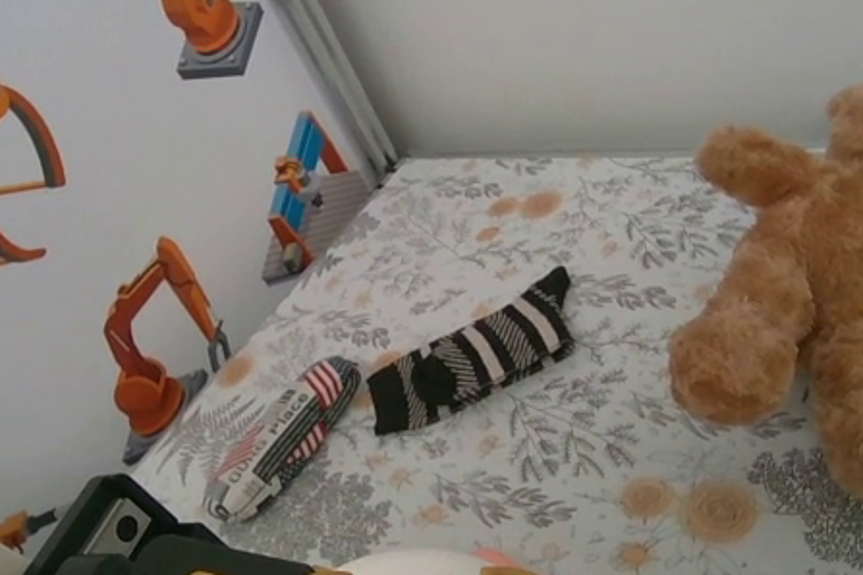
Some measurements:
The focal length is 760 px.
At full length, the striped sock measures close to one hundred sixty-four millimetres.
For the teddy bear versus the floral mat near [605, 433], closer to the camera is the teddy bear.
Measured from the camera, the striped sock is five hundred eighty-three millimetres away.
